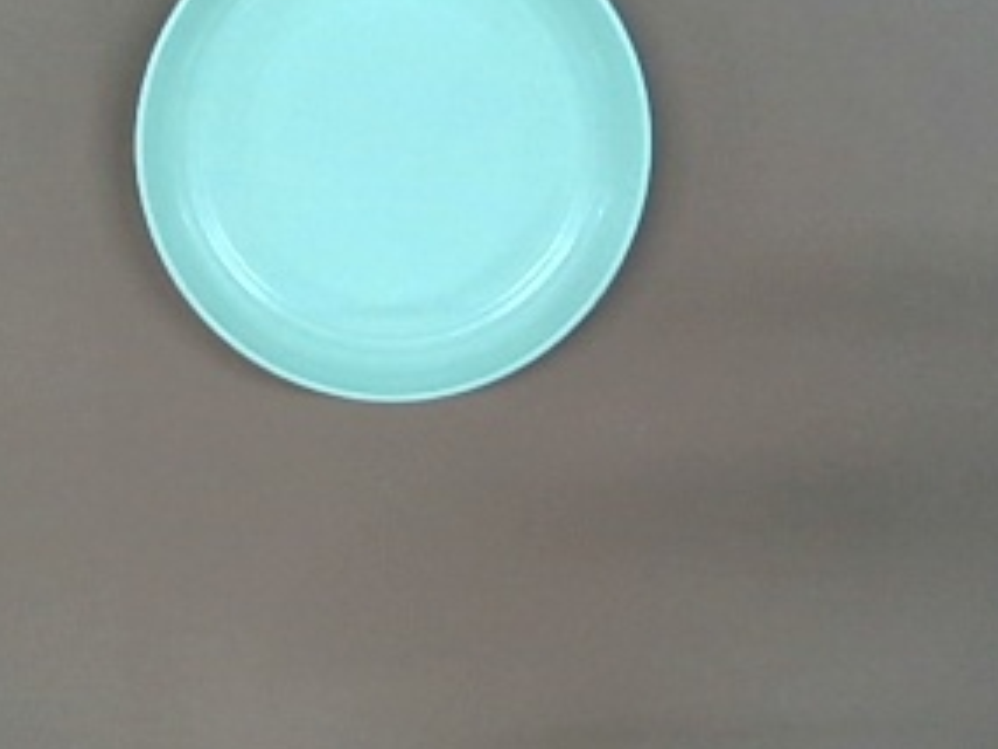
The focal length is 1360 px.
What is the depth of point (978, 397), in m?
0.579
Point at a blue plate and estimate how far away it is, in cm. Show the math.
Pixel: (390, 106)
Opposite edges: (138, 145), (649, 145)
Apparent span = 649 − 138 = 511 px
Physical span ≈ 19.7 cm
Depth = focal length × physical span / apparent span = 1360 × 19.7 / 511 = 52.4 cm
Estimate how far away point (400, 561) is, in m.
0.602
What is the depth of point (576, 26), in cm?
51.7
